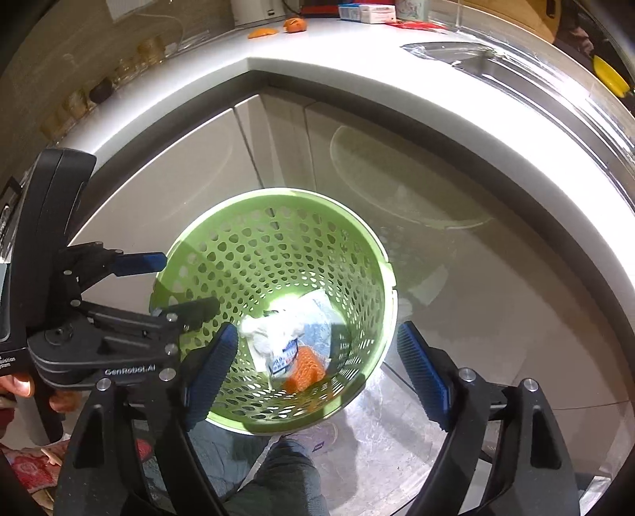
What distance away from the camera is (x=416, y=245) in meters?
0.230

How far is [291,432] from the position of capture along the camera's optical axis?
6.56 inches

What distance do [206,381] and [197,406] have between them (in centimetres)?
1.2

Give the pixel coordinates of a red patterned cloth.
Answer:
[31,476]

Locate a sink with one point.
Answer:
(496,59)

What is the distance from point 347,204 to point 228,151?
162mm

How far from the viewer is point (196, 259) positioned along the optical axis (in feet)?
0.974

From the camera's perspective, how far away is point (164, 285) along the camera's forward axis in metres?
0.251

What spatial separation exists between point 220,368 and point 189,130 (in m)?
0.247

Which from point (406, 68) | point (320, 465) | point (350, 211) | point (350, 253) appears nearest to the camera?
point (406, 68)

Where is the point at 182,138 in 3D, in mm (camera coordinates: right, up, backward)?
(-146, 134, -212)

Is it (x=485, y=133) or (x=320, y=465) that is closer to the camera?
(x=485, y=133)

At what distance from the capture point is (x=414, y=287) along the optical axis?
27.9 cm

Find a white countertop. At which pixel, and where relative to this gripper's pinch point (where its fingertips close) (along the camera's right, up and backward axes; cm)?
(357, 75), offset (2.5, 15.8, 0.4)

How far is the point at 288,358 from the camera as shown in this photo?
39.0 centimetres

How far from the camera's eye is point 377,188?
0.719ft

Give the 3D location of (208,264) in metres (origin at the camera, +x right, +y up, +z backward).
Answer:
(-0.151, -0.003, -0.320)

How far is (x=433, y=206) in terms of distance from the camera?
0.174 m

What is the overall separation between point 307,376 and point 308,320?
0.105 meters

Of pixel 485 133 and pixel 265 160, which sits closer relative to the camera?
pixel 485 133
